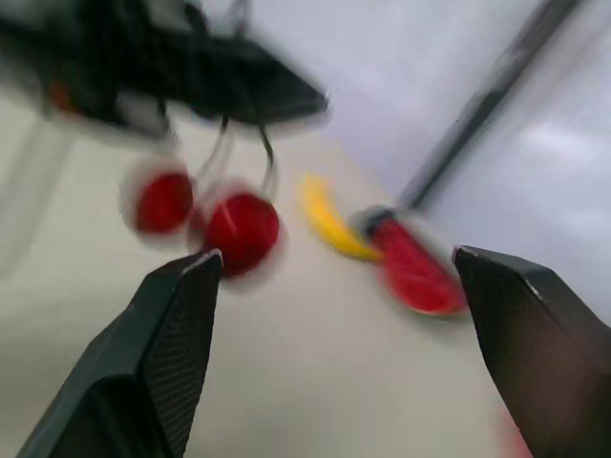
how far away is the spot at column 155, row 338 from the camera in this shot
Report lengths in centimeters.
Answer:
6.0
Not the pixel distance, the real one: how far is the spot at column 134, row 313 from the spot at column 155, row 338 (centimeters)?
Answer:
0.7
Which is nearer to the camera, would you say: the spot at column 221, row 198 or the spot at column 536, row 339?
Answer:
spot at column 536, row 339
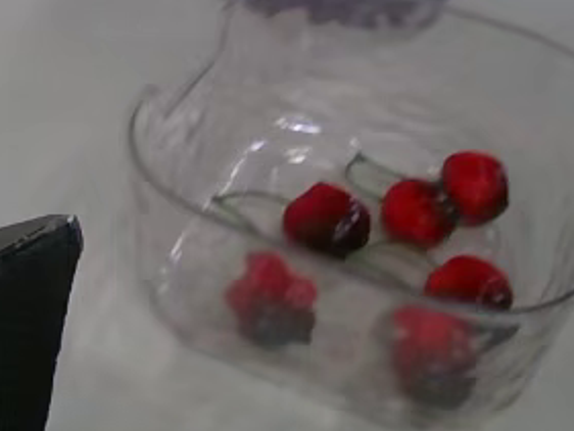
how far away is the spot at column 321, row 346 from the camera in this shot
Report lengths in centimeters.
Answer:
27.0
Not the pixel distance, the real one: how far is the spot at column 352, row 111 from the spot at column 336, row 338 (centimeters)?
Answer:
14.2
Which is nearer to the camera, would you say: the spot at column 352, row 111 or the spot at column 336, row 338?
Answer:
spot at column 336, row 338
